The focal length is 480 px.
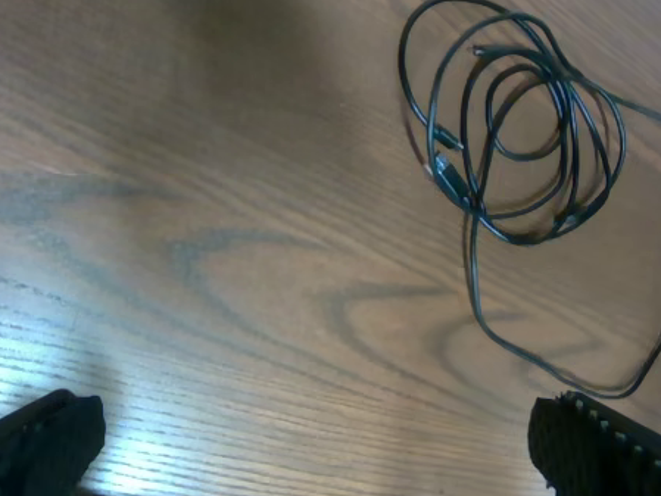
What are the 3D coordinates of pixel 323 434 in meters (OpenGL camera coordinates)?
(-0.005, -0.133, -0.339)

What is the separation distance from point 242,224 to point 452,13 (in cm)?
23.6

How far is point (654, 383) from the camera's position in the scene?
495 millimetres

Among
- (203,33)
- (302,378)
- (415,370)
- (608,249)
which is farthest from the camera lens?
(608,249)

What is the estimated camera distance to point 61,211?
266mm

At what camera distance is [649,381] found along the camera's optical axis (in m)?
0.492

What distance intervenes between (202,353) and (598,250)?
14.62 inches

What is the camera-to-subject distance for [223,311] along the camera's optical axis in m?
0.306

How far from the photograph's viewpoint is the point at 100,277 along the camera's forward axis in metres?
0.275

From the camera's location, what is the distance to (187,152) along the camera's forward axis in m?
0.294

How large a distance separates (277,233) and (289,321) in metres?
0.061

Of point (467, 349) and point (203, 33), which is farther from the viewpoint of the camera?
point (467, 349)

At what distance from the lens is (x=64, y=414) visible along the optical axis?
0.081 m

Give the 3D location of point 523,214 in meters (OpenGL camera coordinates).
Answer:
(0.164, 0.029, -0.411)

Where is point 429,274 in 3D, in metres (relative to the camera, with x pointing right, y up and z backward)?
(0.076, -0.021, -0.372)

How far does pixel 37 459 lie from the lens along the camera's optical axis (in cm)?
7.3

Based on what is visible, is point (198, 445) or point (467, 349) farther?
point (467, 349)

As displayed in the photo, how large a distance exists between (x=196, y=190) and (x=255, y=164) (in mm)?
42

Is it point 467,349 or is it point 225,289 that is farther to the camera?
point 467,349

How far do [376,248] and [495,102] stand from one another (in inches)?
6.43

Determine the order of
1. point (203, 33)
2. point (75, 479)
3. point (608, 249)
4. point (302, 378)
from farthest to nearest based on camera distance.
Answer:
point (608, 249) → point (302, 378) → point (203, 33) → point (75, 479)

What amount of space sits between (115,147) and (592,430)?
27.5 centimetres

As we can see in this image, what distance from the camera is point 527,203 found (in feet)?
1.356
